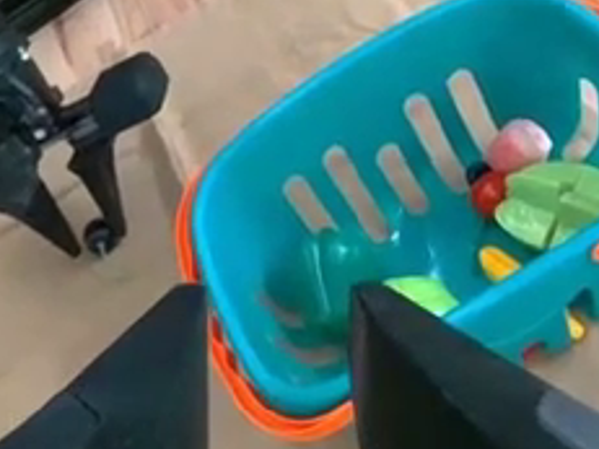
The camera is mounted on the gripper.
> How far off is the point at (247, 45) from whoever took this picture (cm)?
about 63.6 centimeters
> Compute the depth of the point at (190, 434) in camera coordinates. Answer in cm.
about 8.1 centimeters
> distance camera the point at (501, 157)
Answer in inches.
about 18.2 inches
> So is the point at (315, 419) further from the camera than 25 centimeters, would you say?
yes
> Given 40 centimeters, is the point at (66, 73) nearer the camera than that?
no
